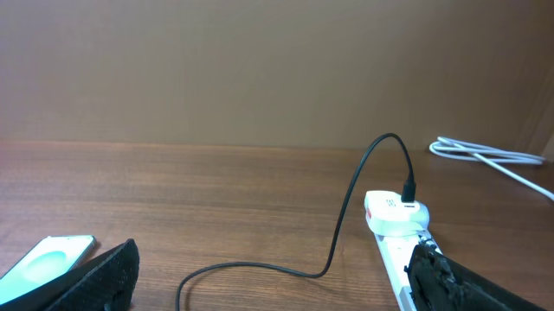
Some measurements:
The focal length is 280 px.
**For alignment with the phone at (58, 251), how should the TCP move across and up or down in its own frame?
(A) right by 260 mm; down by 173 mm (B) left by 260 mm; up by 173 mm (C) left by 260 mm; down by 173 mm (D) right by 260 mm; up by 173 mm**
C

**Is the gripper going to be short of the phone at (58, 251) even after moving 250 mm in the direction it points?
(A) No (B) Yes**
A

